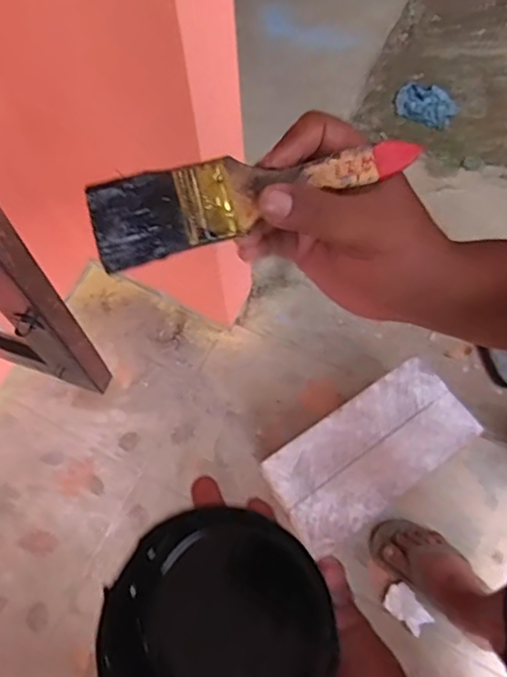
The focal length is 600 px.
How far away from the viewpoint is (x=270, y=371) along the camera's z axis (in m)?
1.422

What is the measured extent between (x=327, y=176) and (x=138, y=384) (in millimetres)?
1163

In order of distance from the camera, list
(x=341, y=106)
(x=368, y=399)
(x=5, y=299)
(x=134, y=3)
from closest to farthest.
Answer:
(x=5, y=299) → (x=134, y=3) → (x=368, y=399) → (x=341, y=106)

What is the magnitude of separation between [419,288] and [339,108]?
4.998ft

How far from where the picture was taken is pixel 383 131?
5.651 ft

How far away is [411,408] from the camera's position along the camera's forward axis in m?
1.196

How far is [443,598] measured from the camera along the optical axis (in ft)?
3.831

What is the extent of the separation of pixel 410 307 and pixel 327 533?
2.795ft

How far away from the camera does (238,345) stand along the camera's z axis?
1434 mm

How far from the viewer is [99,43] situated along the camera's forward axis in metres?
0.809

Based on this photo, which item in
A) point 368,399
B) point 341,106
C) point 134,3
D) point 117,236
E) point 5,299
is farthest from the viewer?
point 341,106

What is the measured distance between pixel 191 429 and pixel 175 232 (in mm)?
1103

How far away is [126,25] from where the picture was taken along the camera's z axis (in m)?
0.770

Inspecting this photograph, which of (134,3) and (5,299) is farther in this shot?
(134,3)

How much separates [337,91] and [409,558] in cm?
120.8

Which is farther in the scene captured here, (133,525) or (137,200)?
(133,525)

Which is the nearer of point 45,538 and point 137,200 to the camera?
point 137,200

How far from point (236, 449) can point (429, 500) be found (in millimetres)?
403

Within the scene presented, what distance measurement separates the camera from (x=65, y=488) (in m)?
1.341

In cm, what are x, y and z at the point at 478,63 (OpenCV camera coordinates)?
(71.6, -87.9, 180.3)

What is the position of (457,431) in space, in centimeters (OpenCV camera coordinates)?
(37.3, 15.9, 116.9)

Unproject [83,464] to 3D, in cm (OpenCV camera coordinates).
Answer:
(-37.5, 26.2, 136.2)

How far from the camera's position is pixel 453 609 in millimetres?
1150
